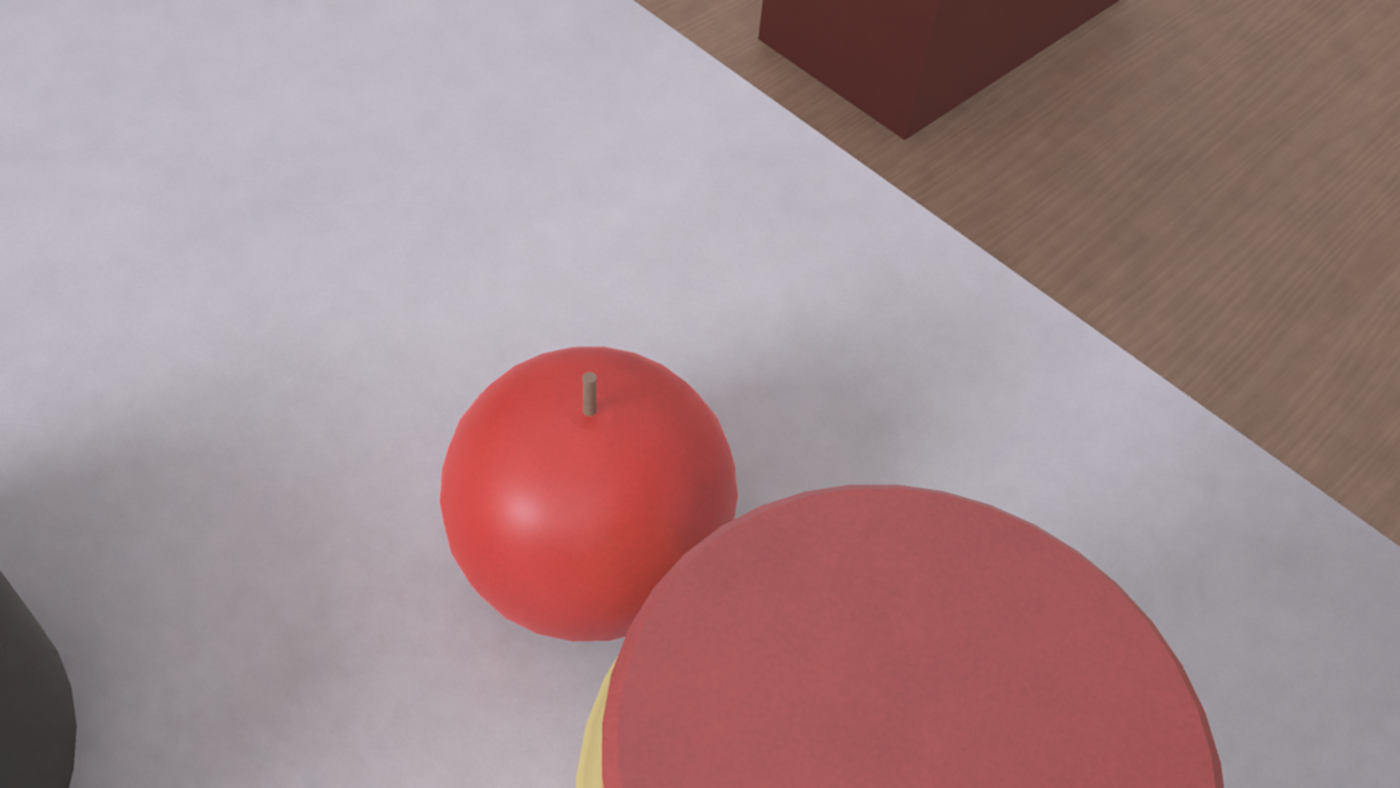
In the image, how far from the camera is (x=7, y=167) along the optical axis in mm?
347

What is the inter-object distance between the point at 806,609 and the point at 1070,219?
1446 mm

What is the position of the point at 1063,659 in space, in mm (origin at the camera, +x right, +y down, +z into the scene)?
(48, 35, 169)

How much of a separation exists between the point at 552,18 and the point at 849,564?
0.28 m

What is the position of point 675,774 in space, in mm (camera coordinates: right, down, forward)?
(-3, 46, 156)

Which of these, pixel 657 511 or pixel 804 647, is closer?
pixel 804 647

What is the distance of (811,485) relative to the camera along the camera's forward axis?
0.985 feet

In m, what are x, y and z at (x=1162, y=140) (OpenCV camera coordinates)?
(0.589, -0.323, 1.633)

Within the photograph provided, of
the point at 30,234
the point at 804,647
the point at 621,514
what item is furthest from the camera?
the point at 30,234

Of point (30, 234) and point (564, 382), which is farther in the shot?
point (30, 234)

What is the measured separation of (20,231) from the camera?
13.11 inches

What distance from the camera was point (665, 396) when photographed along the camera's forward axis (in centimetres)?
24.8

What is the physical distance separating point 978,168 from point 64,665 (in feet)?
4.71

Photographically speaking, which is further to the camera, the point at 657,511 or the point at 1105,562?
the point at 1105,562

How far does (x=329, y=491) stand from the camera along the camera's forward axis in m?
0.29

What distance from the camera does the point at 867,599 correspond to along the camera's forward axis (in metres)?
0.17

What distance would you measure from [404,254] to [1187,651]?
0.21 metres

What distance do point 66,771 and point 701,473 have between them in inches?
5.28

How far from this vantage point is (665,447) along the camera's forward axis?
9.45 inches

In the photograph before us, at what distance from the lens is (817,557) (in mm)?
177

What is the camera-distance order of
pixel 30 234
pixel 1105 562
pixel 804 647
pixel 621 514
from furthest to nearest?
pixel 30 234 → pixel 1105 562 → pixel 621 514 → pixel 804 647

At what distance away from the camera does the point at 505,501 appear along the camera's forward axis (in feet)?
0.77
